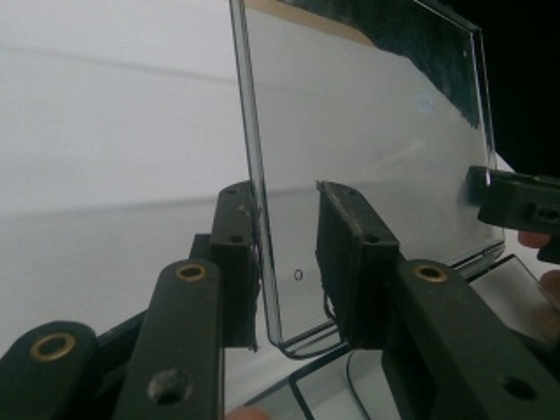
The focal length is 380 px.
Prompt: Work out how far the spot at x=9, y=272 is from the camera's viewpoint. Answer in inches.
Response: 4.5 in

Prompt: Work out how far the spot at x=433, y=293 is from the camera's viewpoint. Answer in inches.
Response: 2.5 in

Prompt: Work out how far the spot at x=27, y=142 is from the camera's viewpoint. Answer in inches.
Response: 5.7 in

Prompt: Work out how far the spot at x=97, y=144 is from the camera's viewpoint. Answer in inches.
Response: 6.4 in

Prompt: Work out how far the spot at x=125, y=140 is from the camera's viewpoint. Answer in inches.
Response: 6.9 in

